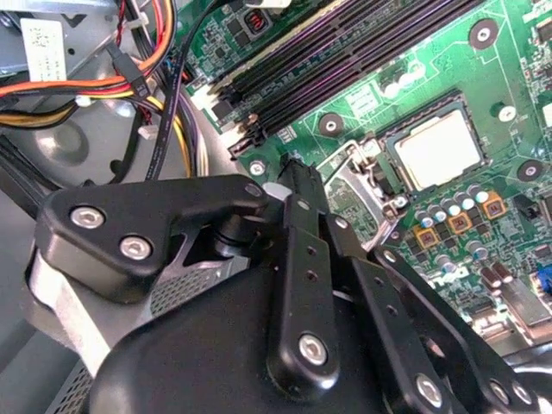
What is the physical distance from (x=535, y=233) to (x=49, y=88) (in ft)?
0.82

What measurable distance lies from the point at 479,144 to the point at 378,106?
0.05 metres

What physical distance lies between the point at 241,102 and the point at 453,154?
0.350 feet

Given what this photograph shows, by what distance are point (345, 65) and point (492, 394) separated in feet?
0.43

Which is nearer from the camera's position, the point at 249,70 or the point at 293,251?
the point at 293,251

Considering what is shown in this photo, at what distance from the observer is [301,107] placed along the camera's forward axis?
6.37 inches

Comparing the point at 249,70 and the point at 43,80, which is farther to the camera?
the point at 249,70

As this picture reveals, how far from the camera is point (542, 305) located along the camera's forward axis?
0.19 m

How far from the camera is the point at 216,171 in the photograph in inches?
7.75

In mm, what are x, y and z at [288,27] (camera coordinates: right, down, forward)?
(6, -76, 146)

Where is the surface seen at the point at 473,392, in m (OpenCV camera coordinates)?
(0.047, 0.045, 0.080)

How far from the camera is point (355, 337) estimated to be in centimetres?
8.1

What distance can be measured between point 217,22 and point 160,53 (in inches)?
1.45

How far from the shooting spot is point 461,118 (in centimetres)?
16.0

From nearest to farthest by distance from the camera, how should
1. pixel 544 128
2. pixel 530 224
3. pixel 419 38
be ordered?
pixel 419 38 → pixel 544 128 → pixel 530 224

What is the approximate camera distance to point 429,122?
0.16 metres

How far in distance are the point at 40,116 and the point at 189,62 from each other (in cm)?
8.5

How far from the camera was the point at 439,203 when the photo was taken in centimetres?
18.6

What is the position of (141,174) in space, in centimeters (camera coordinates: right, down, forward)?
(-7.9, -1.8, 20.2)

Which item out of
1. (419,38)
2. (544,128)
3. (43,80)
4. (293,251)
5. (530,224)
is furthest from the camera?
(530,224)

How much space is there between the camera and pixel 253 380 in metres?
0.06

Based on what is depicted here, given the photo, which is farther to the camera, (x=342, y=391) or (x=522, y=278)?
(x=522, y=278)

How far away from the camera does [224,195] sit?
10.7cm
